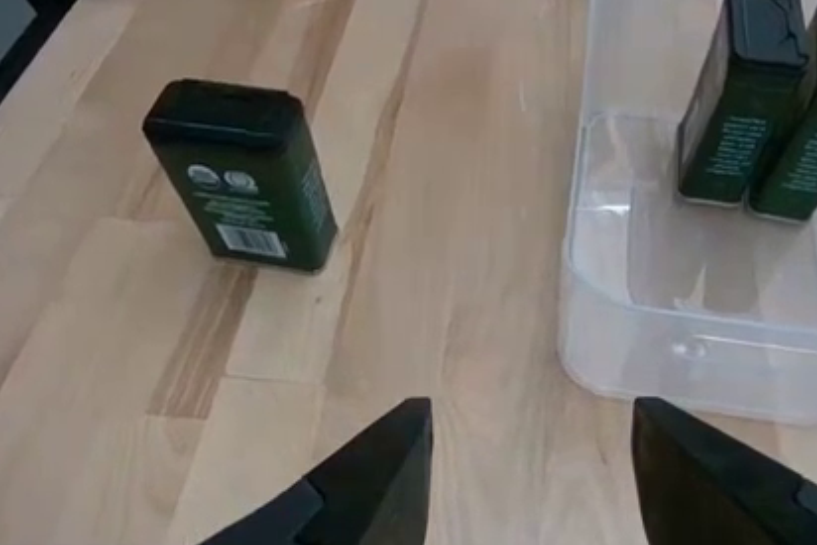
<question>How far away along the pointing direction is the container seen at 752,329 from the gripper fingertips? Measure in inches.</question>
<answer>About 3.9 inches.</answer>
<question>Checking alignment with the container seen at 752,329: does the arm go left or right?</question>
<answer>Right.</answer>
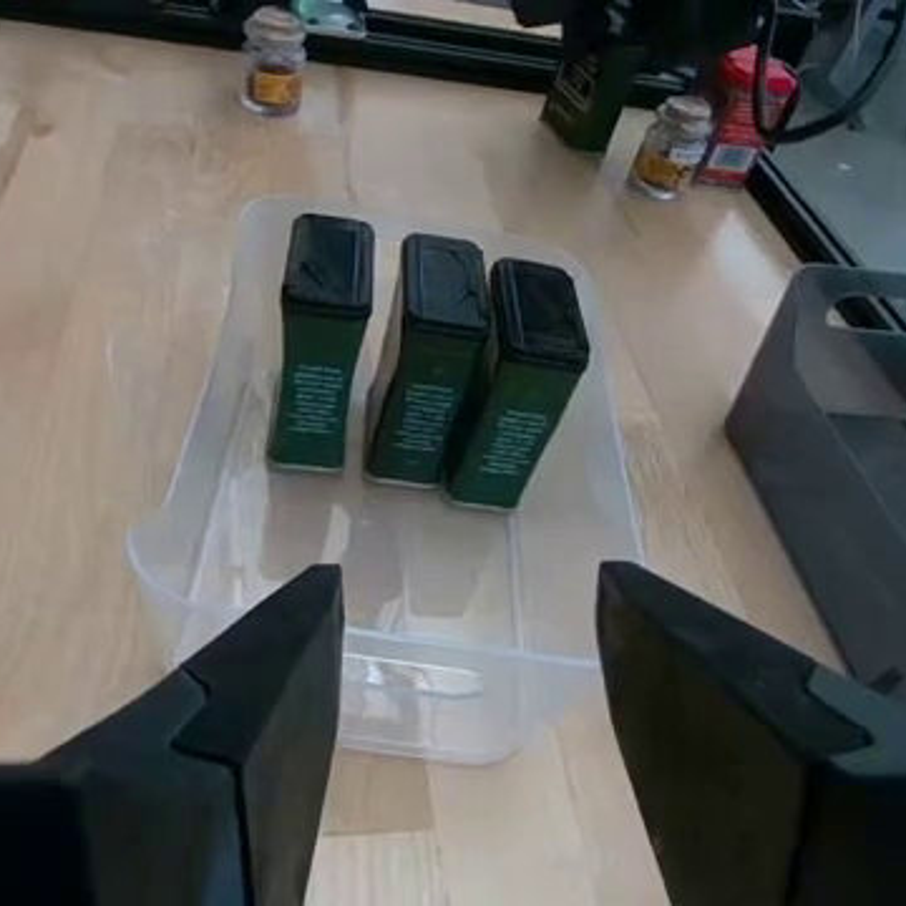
<question>How far away along the pointing direction is the container seen at 441,325 from the gripper fingertips? Measure in inches.</question>
<answer>About 7.1 inches.</answer>
